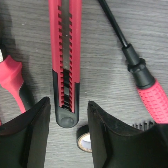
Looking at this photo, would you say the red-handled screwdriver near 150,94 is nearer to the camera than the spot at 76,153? yes
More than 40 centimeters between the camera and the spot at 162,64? no
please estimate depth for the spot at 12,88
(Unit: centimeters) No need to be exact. 13 centimeters
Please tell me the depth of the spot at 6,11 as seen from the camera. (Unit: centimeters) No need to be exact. 11 centimeters
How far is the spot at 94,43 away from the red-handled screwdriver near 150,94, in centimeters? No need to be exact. 7 centimeters
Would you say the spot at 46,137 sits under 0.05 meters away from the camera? no
